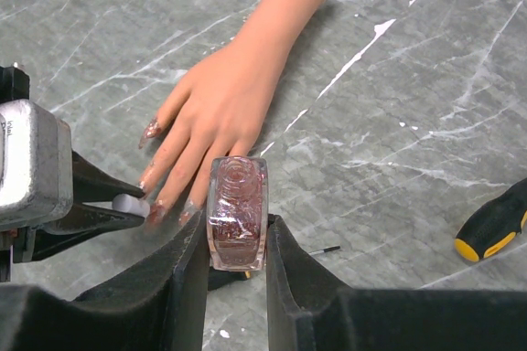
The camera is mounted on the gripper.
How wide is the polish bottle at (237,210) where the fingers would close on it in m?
0.020 m
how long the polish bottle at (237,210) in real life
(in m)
0.042 m
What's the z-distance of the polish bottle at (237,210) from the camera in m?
0.131 m
